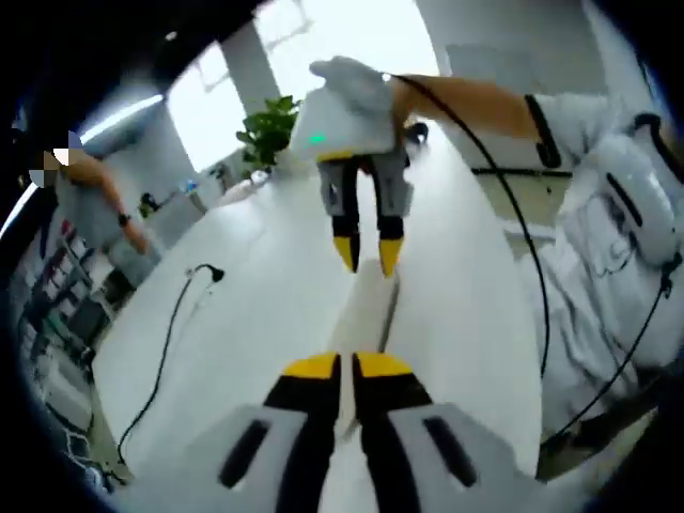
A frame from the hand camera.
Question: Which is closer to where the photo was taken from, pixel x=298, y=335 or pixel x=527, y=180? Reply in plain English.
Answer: It looks like pixel x=298, y=335 is nearer.

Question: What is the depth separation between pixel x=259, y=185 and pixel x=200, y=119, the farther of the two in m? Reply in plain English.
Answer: That's about 1.488m.

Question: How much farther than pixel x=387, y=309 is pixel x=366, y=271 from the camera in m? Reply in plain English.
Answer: Depth difference is 0.057m.

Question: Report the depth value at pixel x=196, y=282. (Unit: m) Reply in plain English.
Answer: Roughly 0.492m from the viewpoint.

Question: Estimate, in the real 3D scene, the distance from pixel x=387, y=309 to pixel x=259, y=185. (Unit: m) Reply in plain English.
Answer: I get 0.987m.

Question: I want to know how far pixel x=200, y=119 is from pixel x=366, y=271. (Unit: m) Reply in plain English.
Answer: Around 3.917m, point to point.

